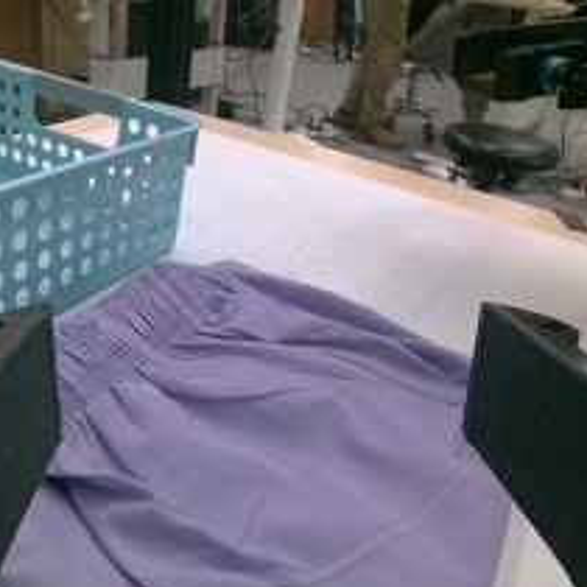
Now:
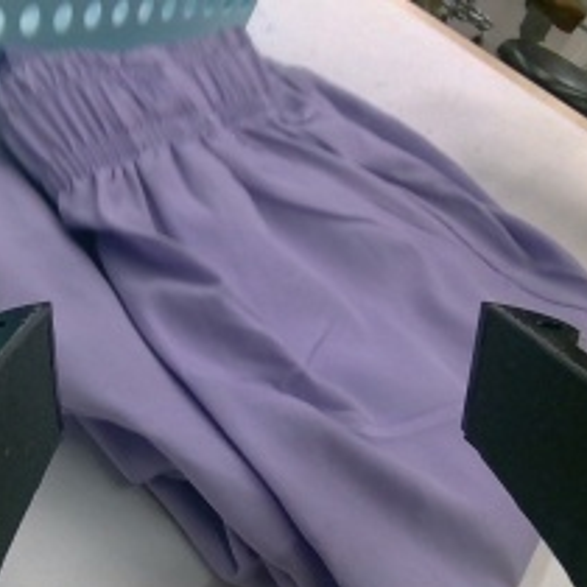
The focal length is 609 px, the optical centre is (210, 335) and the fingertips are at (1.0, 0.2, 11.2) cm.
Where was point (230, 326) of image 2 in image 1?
[167, 528]
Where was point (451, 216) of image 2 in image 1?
[367, 357]
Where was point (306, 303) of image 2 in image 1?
[239, 482]
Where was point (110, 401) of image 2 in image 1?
out of view
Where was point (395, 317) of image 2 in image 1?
[324, 465]
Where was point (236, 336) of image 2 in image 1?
[174, 534]
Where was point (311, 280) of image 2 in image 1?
[244, 460]
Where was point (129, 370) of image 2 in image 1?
[95, 585]
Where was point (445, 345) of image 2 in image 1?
[371, 478]
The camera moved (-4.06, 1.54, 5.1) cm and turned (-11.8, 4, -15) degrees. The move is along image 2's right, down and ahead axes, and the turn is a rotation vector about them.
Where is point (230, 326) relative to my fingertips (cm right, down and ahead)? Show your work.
Match in image 1: (167, 528)
Lens distortion: small
With the camera's turn undone = (167, 528) rotated by (11.8, -4, 15) degrees = (96, 377)
Parallax in x = 96 − 230 = -134 px
Pixels from centre = 96 − 210 = -114 px
Depth = (focal length × move right − pixels from centre × move ahead) / parallax = (609 × (-4.06) − (-114) × 5.1) / (-134) = (-2472.54 − (-581.4)) / (-134) = -1891.14 / (-134) = 14.1 cm
Right of the camera = (x − centre x) × depth / focal length = (230 − 210) × 14.1 / 609 = 0.5 cm
Down from the camera = (y − centre y) × depth / focal length = (326 − 335) × 14.1 / 609 = -0.2 cm
From the fingertips = (right, down, depth) − fingertips = (0.5, -0.2, 14.1) − (1.0, 0.2, 11.2) = (-0.5, -0.4, 2.9) cm
Would closing now pinch that exact spot? no
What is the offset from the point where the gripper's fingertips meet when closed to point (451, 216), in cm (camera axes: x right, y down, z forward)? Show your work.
Match in image 1: (367, 357)
Lens distortion: small
With the camera's turn undone = (367, 357) rotated by (11.8, -4, 15) degrees = (329, 267)
Parallax in x = 329 − 451 = -122 px
Pixels from centre = 329 − 210 = 119 px
Depth = (focal length × move right − pixels from centre × move ahead) / parallax = (609 × (-4.06) − 119 × 5.1) / (-122) = (-2472.54 − 606.9) / (-122) = -3079.44 / (-122) = 25.2 cm
Right of the camera = (x − centre x) × depth / focal length = (451 − 210) × 25.2 / 609 = 10.0 cm
Down from the camera = (y − centre y) × depth / focal length = (216 − 335) × 25.2 / 609 = -4.9 cm
From the fingertips = (right, down, depth) − fingertips = (10.0, -4.9, 25.2) − (1.0, 0.2, 11.2) = (9.0, -5.1, 14.0) cm
Would closing now pinch that exact spot? no
